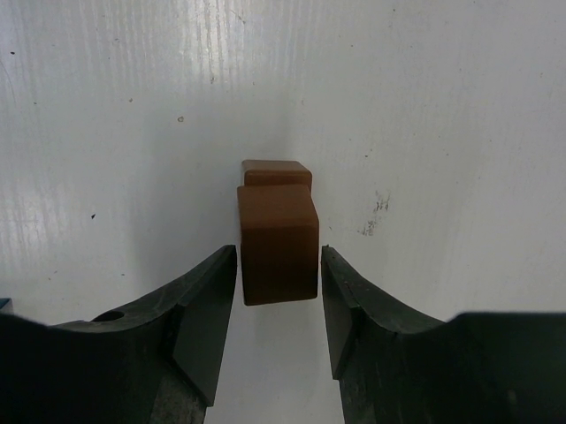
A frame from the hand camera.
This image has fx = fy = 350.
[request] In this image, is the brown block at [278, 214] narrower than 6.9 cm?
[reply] yes
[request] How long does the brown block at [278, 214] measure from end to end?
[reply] 4.6 cm
